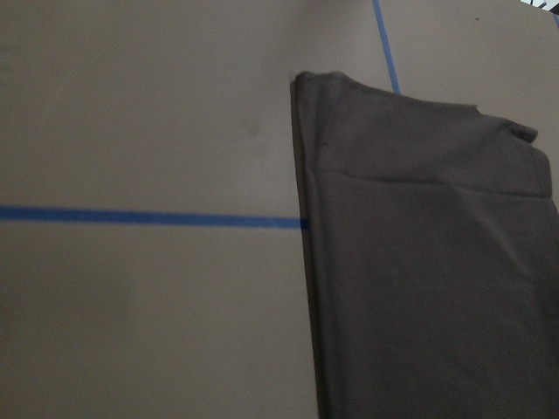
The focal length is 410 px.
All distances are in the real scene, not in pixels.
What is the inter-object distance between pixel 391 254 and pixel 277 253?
11.2 centimetres

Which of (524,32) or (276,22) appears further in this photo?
(524,32)

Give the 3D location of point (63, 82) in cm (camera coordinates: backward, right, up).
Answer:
(-29.9, -16.0, 9.6)

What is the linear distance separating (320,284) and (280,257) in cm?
3.9

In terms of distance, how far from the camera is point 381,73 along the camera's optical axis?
1.468ft

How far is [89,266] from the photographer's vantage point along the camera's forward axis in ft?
0.866

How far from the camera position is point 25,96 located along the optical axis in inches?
11.21

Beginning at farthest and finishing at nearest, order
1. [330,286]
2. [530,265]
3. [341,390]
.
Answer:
[530,265], [330,286], [341,390]

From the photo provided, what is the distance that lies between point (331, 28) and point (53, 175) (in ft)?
1.046

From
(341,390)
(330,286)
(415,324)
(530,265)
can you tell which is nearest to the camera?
(341,390)

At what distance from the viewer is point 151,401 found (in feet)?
0.825

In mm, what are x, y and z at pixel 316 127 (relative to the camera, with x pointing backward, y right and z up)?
(-379, 34, 79)

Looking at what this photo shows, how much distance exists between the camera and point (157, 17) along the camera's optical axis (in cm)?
35.4

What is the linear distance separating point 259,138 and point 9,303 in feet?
0.712

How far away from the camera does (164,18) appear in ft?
1.169

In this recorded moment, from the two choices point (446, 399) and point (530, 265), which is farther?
point (530, 265)

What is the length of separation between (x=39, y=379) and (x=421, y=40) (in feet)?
1.685

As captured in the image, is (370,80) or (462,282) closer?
(462,282)

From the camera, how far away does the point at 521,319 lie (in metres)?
0.404

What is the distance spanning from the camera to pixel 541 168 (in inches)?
20.05

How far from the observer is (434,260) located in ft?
1.262

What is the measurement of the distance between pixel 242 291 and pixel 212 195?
0.252 ft

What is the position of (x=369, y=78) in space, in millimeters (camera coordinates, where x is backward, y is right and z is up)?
(-437, 97, 144)
